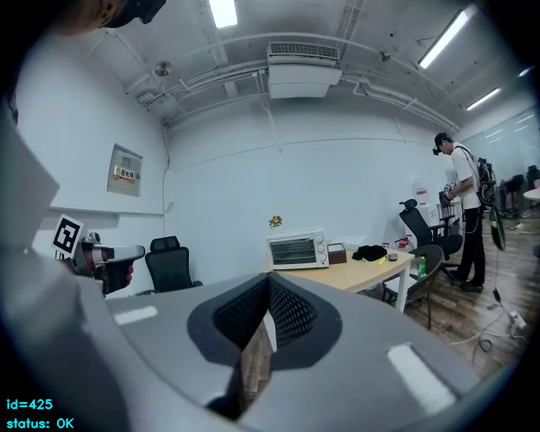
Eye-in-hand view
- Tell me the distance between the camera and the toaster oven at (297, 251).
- About 2.8 feet.
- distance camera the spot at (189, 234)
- It's about 5.3 feet away.
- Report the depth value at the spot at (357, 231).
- I'd estimate 5.0 feet.
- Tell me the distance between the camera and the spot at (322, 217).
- Estimated at 5.1 feet.
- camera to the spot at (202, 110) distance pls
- Approximately 5.2 feet.
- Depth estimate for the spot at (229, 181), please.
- That's 5.4 feet.
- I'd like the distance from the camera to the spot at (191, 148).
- Roughly 5.5 feet from the viewpoint.
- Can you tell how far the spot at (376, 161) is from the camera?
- 5.2 feet from the camera.
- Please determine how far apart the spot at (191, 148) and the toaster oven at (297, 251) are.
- About 6.8 feet.
